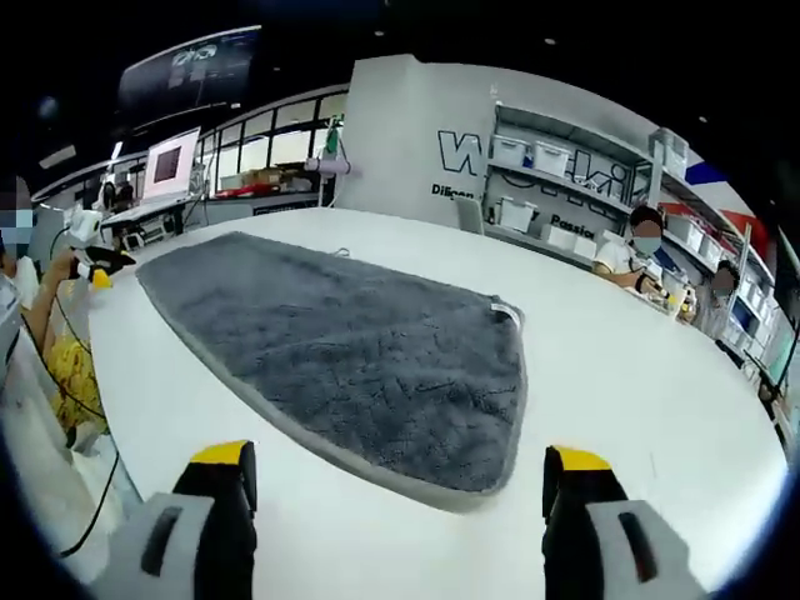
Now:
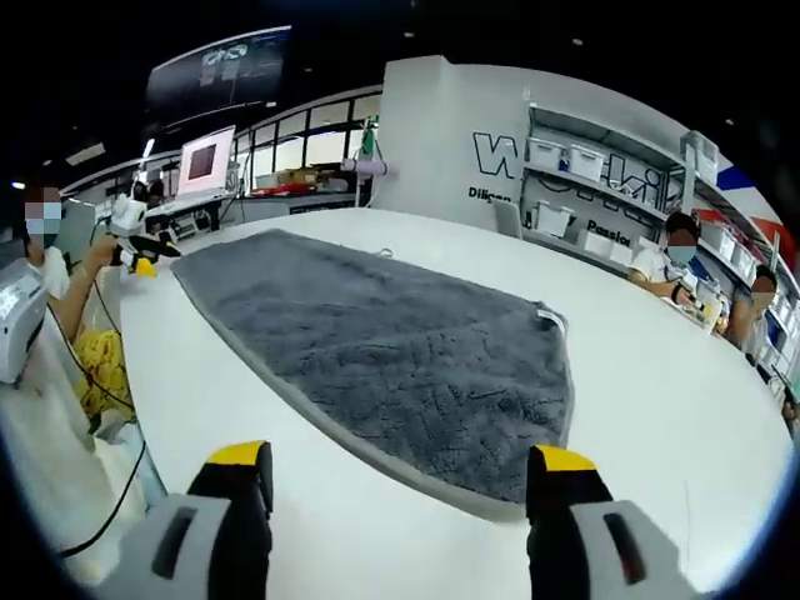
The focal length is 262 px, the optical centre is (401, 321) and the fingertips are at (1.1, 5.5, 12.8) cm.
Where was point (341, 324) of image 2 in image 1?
[296, 324]
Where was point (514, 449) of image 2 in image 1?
[464, 439]
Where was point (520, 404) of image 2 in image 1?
[470, 395]
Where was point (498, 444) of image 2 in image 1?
[446, 434]
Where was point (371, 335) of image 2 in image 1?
[324, 333]
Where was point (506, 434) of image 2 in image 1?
[455, 424]
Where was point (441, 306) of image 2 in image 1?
[394, 303]
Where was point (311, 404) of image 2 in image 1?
[267, 402]
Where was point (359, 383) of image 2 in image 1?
[311, 380]
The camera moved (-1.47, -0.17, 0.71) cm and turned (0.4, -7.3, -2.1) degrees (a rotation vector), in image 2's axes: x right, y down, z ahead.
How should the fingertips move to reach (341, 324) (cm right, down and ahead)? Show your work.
Same point in image 1: (296, 324)
Lens distortion: small
Without the rotation = (296, 324) rotated by (-0.4, 7.3, 2.1) degrees = (333, 323)
Shift in x = 333 - 341 = -8 px, too small to triangulate
Depth ≈ 25.5 cm
Right of the camera = (x - centre x) * depth / focal length = (341 - 401) * 25.5 / 262 = -5.8 cm
Down from the camera = (y - centre y) * depth / focal length = (324 - 321) * 25.5 / 262 = 0.3 cm
From the fingertips = (right, down, depth) - fingertips = (-5.8, 0.3, 25.5) - (1.1, 5.5, 12.8) = (-6.9, -5.2, 12.7) cm
Between the fingers? no
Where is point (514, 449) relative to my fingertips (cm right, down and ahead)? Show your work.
Same point in image 1: (464, 439)
Lens distortion: too large to triangulate
Depth ≈ 14.4 cm
Right of the camera ≈ 7.4 cm
Down from the camera ≈ 8.3 cm
From the fingertips = (right, down, depth) - fingertips = (7.4, 8.3, 14.4) - (1.1, 5.5, 12.8) = (6.3, 2.8, 1.6) cm
Between the fingers? no
